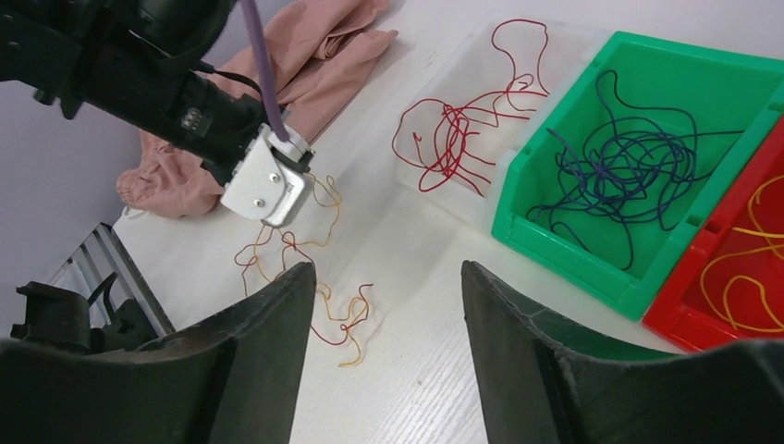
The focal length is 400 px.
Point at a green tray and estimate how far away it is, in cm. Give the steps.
Location: (725, 85)
Endpoints: (555, 271), (707, 49)
Span in the image = √((707 − 555)² + (271 − 49)²) = 269 px
Actual span ≈ 18.2 cm
Depth = focal length × actual span ÷ span in the image = 400 × 18.2 ÷ 269 = 27.1 cm
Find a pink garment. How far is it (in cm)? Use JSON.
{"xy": [324, 50], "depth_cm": 55.9}
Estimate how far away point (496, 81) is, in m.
0.42
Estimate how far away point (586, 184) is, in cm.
33.7
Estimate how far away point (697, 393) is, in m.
0.04
